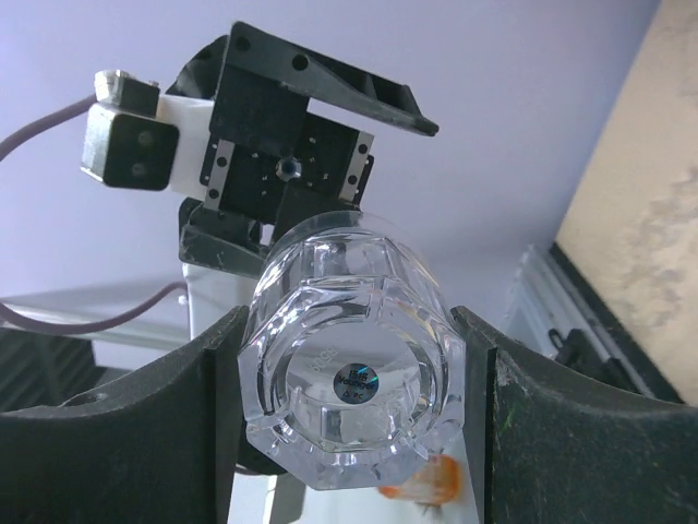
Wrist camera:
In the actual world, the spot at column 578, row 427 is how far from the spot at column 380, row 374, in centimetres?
6
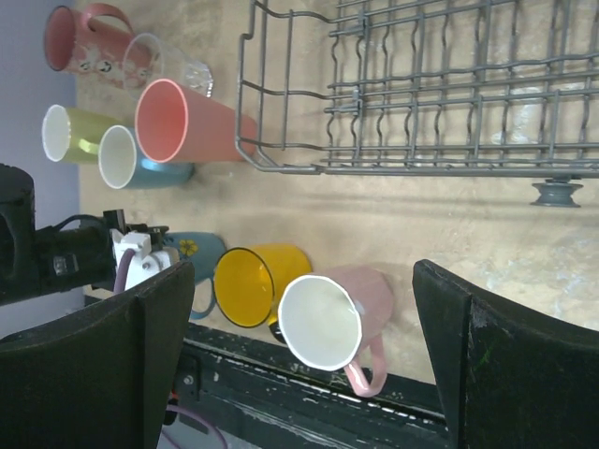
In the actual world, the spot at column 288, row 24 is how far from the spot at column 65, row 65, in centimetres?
32
